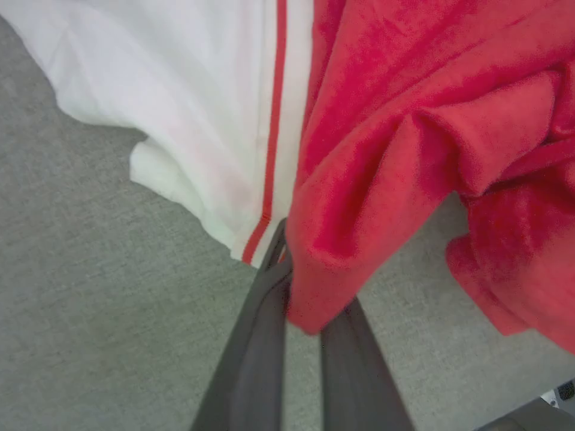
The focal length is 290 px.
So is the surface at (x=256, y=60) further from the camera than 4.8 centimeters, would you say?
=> Yes.
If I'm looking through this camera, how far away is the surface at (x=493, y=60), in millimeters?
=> 86 millimeters.
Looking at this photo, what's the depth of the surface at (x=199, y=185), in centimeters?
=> 10.5 centimeters.
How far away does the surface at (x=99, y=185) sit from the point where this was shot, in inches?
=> 4.4 inches.
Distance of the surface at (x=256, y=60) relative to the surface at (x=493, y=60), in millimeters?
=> 77 millimeters.
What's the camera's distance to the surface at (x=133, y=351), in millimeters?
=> 123 millimeters.
